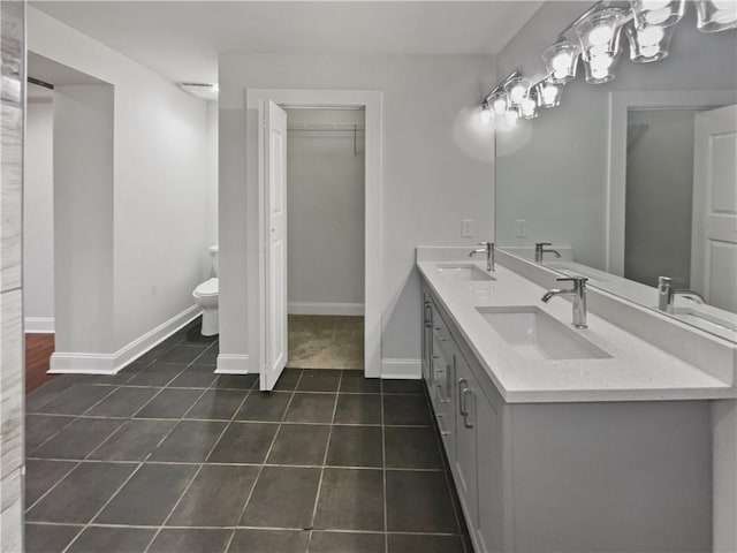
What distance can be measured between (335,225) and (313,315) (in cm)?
108

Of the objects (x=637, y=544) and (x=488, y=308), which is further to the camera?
(x=488, y=308)

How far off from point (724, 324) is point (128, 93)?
13.3 feet

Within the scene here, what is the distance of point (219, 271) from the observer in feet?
12.2

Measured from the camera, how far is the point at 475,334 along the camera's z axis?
1.67m

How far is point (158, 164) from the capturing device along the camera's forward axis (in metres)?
4.35

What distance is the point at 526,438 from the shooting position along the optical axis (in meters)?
1.27

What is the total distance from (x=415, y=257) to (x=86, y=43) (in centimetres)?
269

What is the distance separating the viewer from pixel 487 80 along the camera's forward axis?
11.8 feet

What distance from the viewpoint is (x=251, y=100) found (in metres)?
3.56

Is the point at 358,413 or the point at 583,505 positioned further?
the point at 358,413

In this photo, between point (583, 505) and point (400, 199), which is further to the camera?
point (400, 199)

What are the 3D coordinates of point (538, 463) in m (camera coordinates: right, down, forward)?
(0.44, 0.49, 1.27)

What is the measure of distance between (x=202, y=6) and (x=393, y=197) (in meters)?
1.73

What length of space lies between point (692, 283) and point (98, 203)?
3.73 metres

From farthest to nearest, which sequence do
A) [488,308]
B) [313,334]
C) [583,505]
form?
1. [313,334]
2. [488,308]
3. [583,505]

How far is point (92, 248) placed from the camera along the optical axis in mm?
3654

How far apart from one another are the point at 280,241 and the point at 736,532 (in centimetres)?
309

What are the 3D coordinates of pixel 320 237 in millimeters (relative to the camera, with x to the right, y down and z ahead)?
(-559, -451, 5691)

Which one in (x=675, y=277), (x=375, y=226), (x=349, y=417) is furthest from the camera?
(x=375, y=226)

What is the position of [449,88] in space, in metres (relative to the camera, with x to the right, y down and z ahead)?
(0.60, -1.39, 3.60)

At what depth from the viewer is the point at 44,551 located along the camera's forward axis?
1.82 metres

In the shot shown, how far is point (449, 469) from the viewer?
2.38 metres
